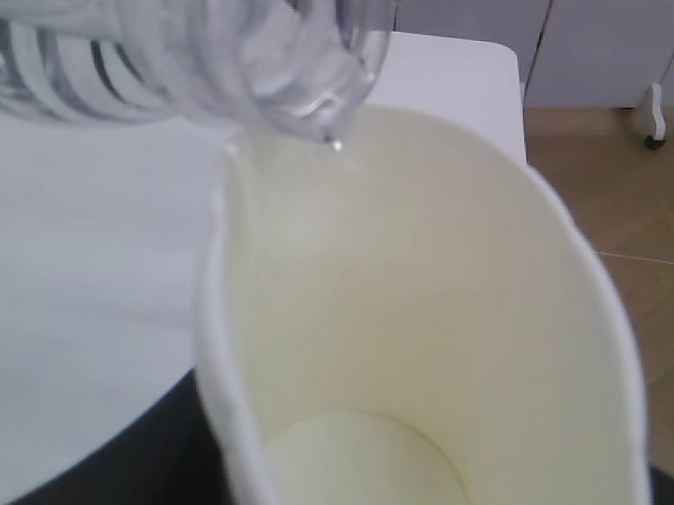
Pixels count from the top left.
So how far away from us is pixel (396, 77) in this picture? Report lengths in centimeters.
The range from the camera to pixel (396, 77) is 58.1 cm.

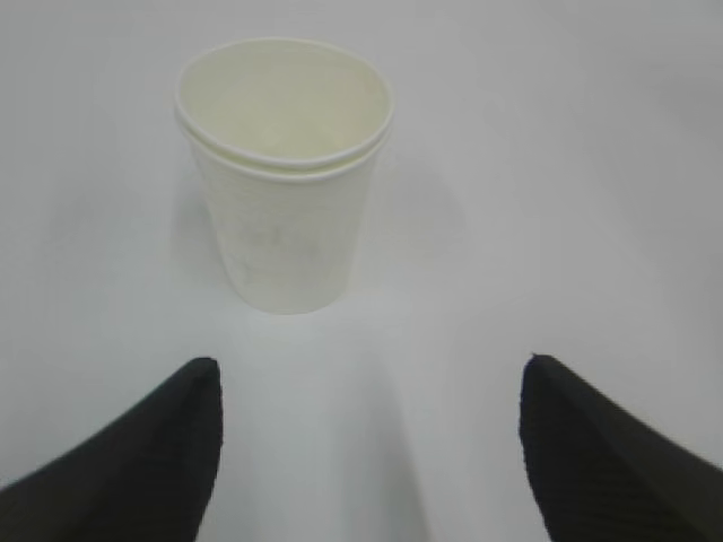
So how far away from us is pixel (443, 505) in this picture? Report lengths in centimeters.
The range from the camera to pixel (443, 505) is 18.4 cm.

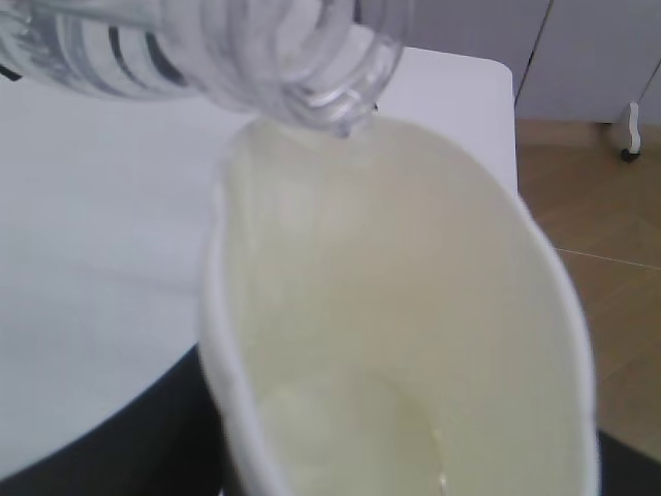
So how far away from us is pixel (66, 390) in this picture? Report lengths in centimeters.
The range from the camera to pixel (66, 390) is 30.3 cm.

